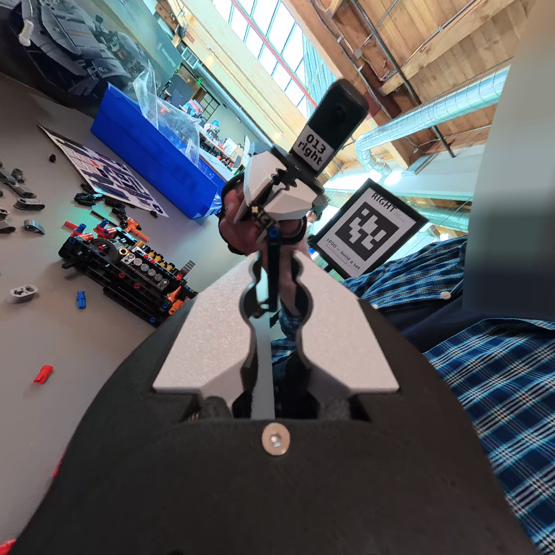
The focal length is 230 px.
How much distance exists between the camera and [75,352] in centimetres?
16.5

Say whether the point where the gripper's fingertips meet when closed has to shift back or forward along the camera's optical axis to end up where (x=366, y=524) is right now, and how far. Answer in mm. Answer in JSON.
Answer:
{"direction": "back", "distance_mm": 113}

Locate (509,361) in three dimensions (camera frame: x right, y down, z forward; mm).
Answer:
(216, 78, 217)

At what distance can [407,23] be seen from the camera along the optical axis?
2.804 meters

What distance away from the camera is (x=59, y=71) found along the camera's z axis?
44.6 cm

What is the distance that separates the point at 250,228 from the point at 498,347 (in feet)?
0.898

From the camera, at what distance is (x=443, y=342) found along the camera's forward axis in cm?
26.6

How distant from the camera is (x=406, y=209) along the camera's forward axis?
75.2 centimetres

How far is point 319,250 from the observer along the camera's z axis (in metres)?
0.871

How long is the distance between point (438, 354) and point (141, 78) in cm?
66.8

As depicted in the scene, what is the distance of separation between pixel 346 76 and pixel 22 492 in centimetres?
480.5

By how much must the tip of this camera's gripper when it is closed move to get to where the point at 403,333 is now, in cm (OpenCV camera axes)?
(16.2, 8.7, 14.9)

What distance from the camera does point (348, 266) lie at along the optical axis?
82.0cm

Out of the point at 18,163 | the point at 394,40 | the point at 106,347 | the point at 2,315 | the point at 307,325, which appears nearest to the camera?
the point at 307,325

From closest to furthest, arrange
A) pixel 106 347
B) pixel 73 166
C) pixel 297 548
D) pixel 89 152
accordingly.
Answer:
1. pixel 297 548
2. pixel 106 347
3. pixel 73 166
4. pixel 89 152

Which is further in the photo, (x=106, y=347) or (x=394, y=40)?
(x=394, y=40)

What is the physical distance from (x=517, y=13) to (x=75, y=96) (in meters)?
3.503

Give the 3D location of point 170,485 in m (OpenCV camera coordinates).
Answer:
(-0.020, 0.038, 0.043)

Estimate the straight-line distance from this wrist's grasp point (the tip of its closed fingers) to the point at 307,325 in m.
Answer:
0.078

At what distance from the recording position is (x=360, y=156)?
4353mm

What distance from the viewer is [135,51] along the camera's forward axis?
1.725 ft

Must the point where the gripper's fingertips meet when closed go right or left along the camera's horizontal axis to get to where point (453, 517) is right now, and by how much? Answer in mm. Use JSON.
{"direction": "right", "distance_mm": 30}

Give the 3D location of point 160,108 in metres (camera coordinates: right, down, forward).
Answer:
(-0.229, -0.330, 0.455)

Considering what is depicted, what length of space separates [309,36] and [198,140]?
14.658 ft

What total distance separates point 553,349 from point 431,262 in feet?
0.555

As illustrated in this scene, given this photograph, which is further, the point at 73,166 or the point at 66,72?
the point at 66,72

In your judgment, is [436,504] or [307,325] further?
[307,325]
